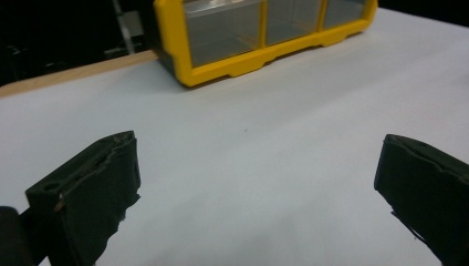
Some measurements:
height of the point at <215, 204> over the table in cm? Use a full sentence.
The point at <215, 204> is 0.0 centimeters above the table.
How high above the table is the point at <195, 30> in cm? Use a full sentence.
Measured up from the table, the point at <195, 30> is at 7.1 centimeters.
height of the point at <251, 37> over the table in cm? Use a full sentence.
Relative to the table, the height of the point at <251, 37> is 4.3 centimeters.
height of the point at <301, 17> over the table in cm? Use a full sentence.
Measured up from the table, the point at <301, 17> is at 5.4 centimeters.
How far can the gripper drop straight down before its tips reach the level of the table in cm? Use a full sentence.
The fingertips are 9.3 centimeters off the table.
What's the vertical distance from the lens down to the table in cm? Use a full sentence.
The lens's height over the table is 17.5 centimeters.
